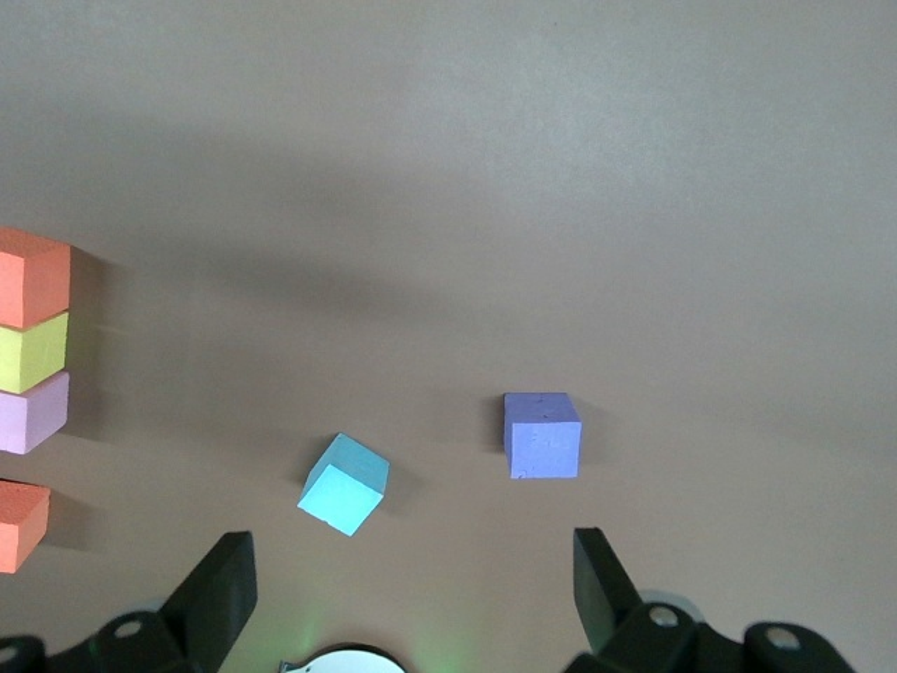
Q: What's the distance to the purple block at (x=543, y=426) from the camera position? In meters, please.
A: 0.484
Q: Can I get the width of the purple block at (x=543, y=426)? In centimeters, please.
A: 6.8
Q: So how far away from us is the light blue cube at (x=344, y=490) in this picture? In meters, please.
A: 0.506
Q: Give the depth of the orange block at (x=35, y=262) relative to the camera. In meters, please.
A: 0.443
